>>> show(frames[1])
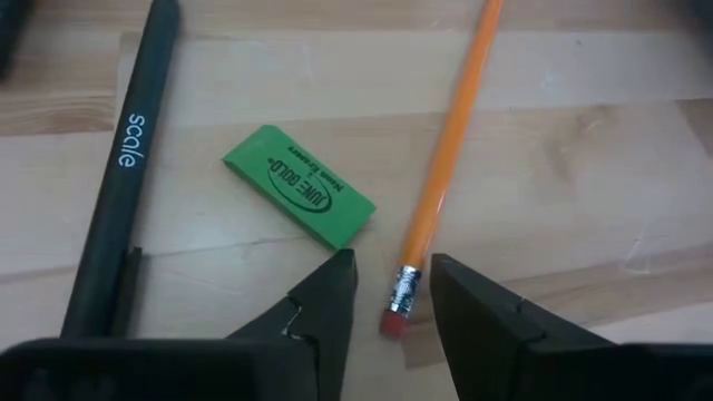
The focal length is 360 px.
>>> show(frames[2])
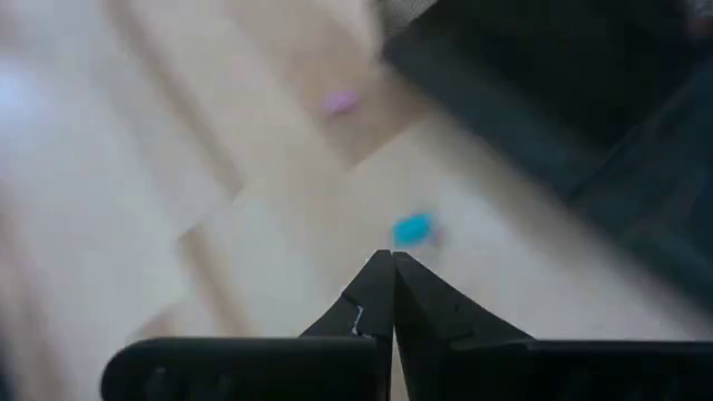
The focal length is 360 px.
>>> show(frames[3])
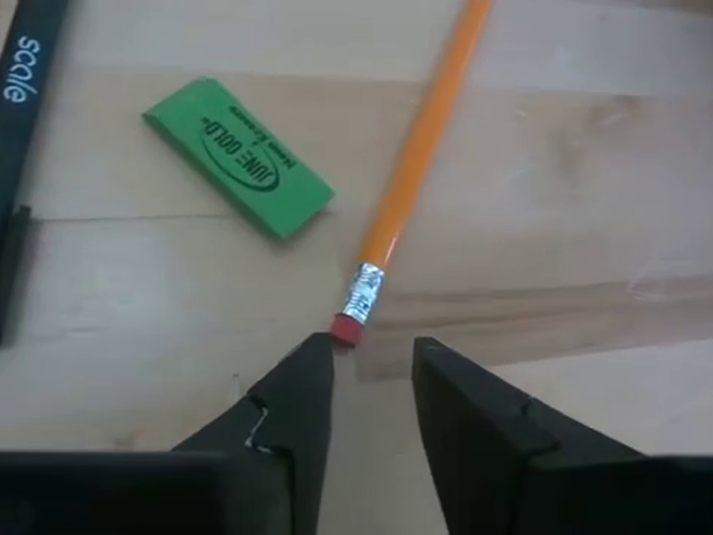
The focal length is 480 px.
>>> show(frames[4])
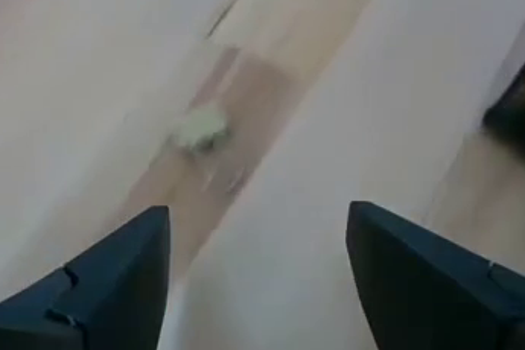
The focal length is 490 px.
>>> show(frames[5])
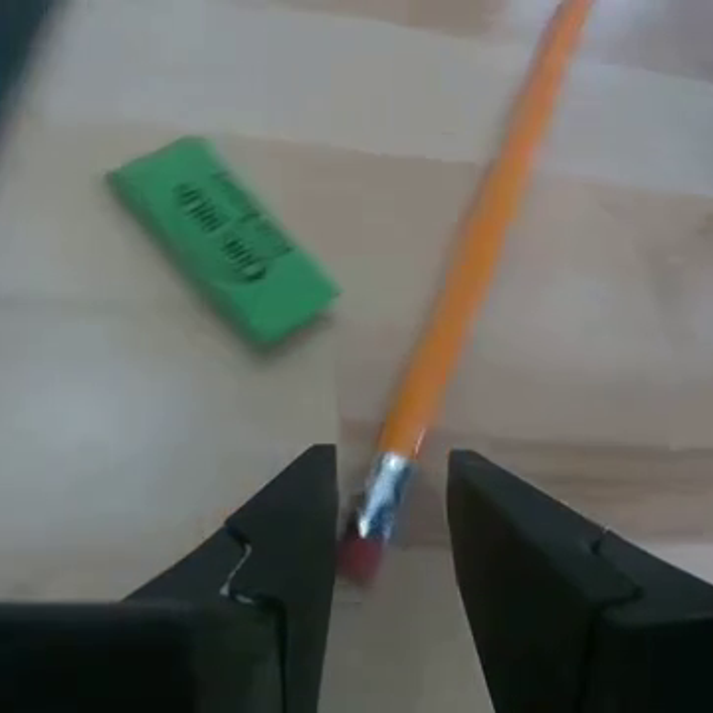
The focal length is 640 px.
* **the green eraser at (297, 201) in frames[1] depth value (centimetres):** 10.0
